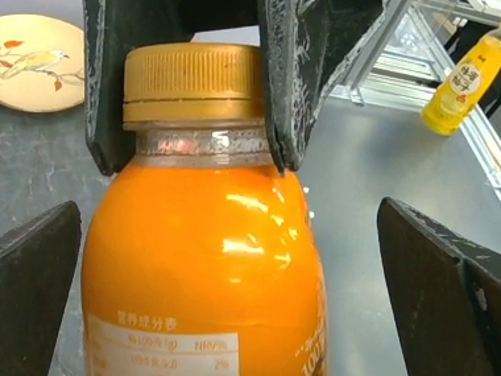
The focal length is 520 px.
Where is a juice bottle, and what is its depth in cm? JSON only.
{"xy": [199, 326], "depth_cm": 10.4}
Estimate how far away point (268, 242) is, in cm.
10.9
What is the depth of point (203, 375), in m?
0.10
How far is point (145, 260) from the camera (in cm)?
10.8
